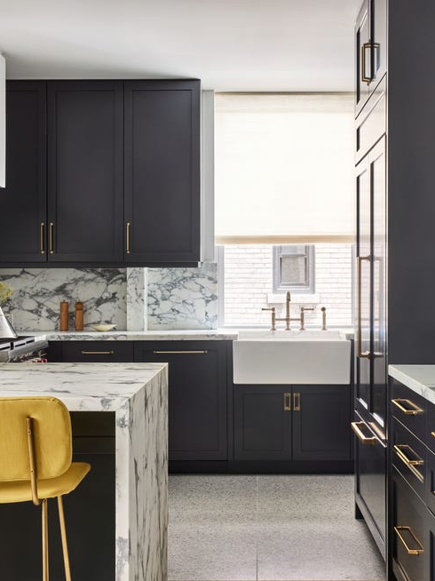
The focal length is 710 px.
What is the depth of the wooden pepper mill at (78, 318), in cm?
508.2
